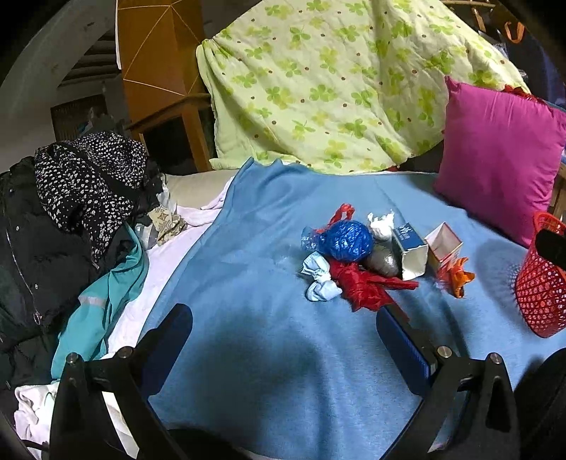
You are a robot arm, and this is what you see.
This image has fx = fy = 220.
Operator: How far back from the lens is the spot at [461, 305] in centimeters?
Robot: 24.5
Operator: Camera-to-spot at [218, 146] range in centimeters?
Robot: 102.8
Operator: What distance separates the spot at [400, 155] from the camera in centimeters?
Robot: 79.5
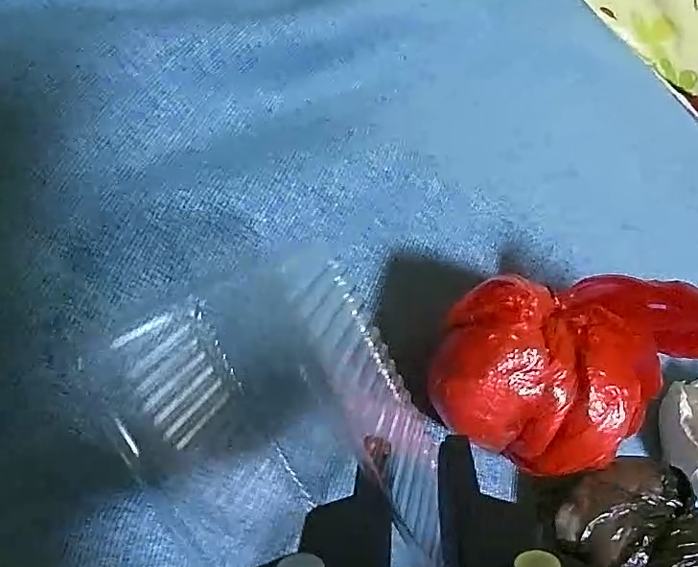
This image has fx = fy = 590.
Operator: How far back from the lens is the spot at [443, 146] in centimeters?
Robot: 23.1
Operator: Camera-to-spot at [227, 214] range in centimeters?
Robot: 16.2
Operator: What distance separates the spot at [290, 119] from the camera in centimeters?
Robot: 19.0
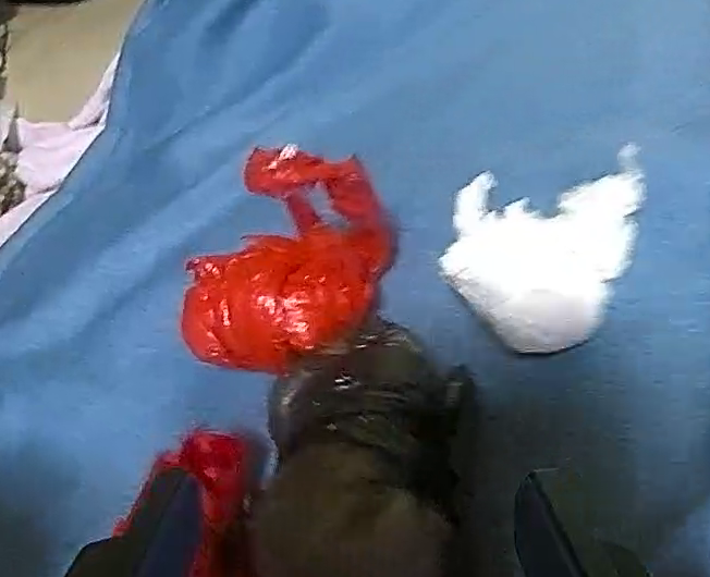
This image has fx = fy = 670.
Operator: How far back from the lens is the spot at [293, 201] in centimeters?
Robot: 24.9
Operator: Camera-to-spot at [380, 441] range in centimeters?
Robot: 17.1
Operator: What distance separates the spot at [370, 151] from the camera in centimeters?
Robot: 36.1
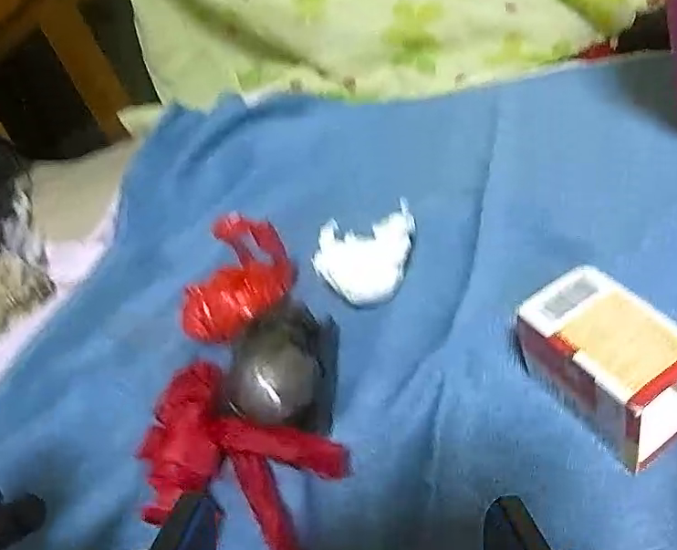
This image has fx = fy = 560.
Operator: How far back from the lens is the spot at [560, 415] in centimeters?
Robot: 24.2
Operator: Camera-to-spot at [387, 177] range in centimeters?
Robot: 53.2
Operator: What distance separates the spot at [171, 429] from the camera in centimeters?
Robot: 30.6
